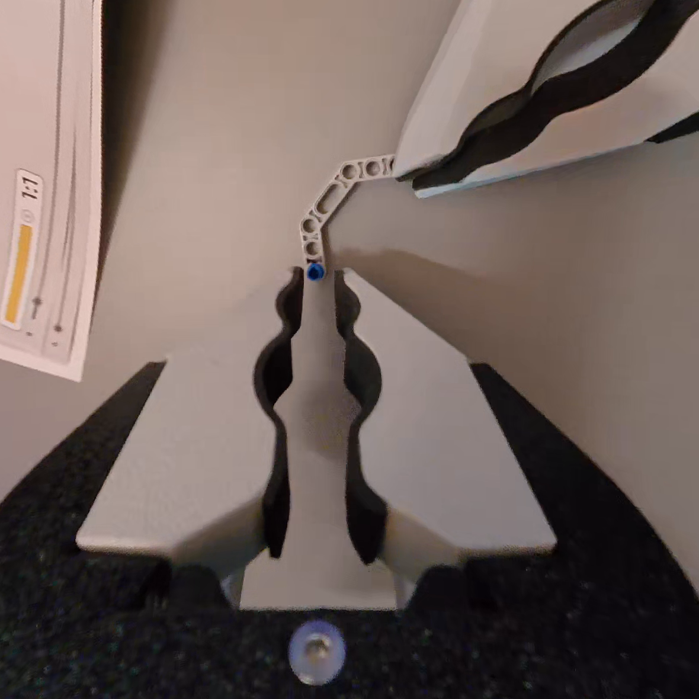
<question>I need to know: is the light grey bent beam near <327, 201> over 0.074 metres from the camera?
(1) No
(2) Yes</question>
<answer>2</answer>
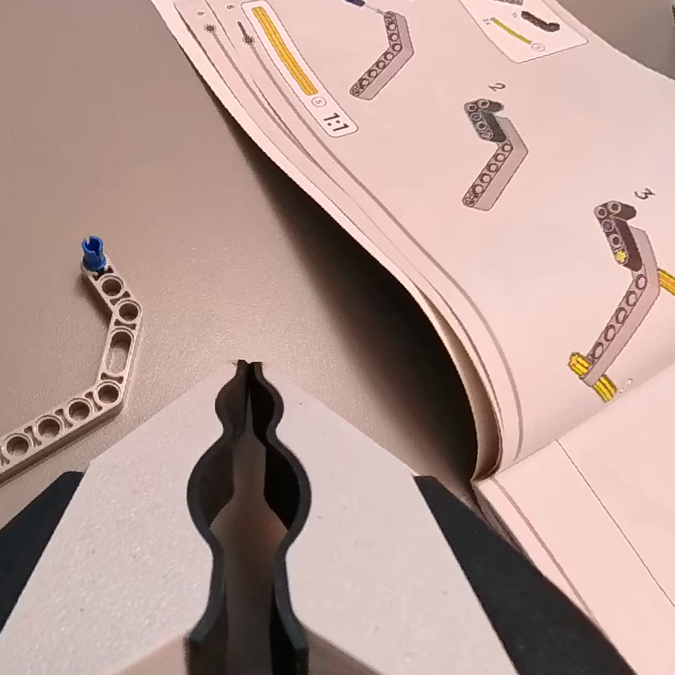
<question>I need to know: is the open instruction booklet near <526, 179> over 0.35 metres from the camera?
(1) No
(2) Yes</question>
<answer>1</answer>
